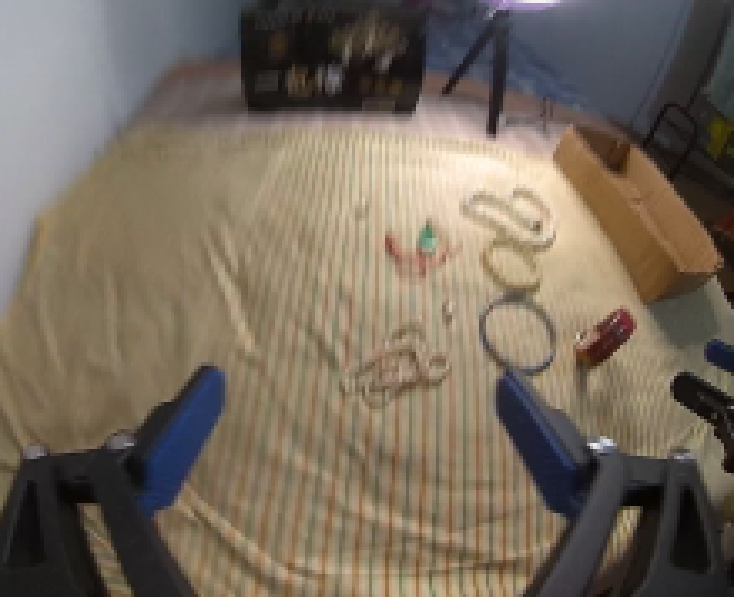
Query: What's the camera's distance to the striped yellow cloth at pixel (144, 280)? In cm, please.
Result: 24.5 centimeters
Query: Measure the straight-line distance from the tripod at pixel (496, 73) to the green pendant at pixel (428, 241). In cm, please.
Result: 31.2 centimeters
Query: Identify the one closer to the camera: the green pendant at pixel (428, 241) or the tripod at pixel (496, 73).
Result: the green pendant
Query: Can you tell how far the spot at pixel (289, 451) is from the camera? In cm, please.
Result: 20.0 centimeters
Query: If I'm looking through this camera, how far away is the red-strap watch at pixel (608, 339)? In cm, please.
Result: 21.8 centimeters
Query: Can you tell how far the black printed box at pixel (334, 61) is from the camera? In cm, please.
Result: 36.1 centimeters
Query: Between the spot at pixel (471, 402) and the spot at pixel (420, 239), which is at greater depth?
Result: the spot at pixel (420, 239)
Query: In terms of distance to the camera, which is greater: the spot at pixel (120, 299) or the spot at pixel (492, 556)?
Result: the spot at pixel (120, 299)
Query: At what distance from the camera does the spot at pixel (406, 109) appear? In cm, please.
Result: 42.9 centimeters
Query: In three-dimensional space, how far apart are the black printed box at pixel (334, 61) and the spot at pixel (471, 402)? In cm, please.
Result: 41.0 centimeters
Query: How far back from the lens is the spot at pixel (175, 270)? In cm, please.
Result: 25.5 centimeters
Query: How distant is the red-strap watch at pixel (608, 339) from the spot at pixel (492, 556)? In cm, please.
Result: 17.8 centimeters
